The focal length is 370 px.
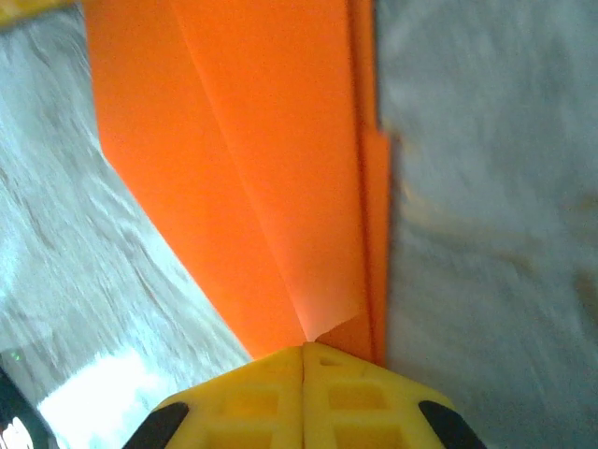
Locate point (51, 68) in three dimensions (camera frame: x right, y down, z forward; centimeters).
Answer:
(-9.8, -6.2, 14.2)

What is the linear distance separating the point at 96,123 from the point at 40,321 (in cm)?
15.8

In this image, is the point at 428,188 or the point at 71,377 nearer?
the point at 428,188

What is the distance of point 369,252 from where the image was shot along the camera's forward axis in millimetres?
73

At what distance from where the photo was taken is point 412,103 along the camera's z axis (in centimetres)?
6.6

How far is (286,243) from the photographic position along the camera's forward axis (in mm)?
83

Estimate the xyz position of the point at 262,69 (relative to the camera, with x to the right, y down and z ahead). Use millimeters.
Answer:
(-8, -32, 75)

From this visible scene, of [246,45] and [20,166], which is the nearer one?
[246,45]

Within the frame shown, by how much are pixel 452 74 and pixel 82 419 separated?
0.265 metres

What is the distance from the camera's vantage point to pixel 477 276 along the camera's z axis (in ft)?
0.218

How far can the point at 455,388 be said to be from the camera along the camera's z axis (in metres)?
0.074

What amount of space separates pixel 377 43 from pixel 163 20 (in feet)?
0.191

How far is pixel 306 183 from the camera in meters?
0.076

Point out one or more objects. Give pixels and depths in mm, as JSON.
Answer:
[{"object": "paper", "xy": [263, 168], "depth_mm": 82}]

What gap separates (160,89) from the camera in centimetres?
9.9

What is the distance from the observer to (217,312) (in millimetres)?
115

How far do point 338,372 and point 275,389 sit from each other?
1.4cm

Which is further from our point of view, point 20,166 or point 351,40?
point 20,166
